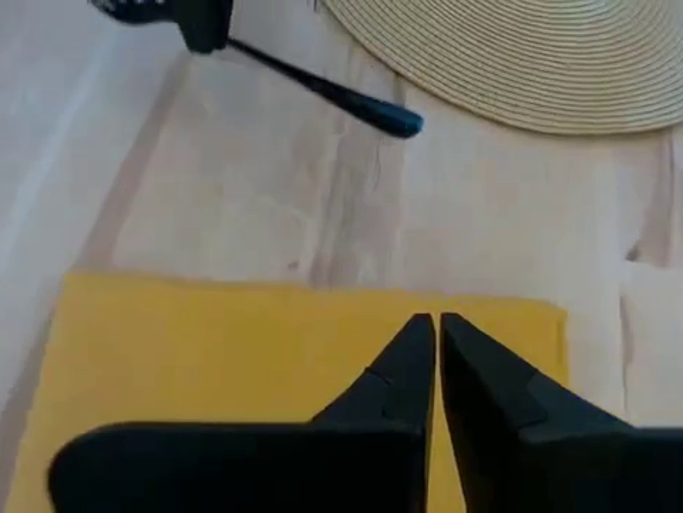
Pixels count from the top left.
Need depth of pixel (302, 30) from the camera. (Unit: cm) 31.0
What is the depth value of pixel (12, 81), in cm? 27.8
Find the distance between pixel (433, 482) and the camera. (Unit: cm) 20.5
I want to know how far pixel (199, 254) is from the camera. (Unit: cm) 24.7
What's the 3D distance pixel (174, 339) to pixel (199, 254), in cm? 4.9
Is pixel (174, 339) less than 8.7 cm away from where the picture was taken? No.
